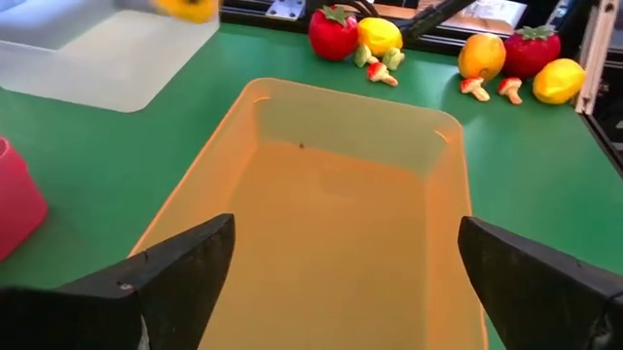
Q1. To place the yellow lemon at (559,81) at the red fruit at (334,29), which direction across the image would it travel, left or right?
A1. left

Q2. Quick check: does the orange oval plastic fruit at (483,52) need to move right to match the stationary gripper's horizontal position? Return a boolean.
A2. false

Q3. Should the gripper go down or up in the frame to widen its gap from the orange oval plastic fruit at (483,52)?
A3. down

Q4. Would the fingertips move past the red fruit at (334,29) with the gripper advancing 30 inches? Return a boolean.
A4. true

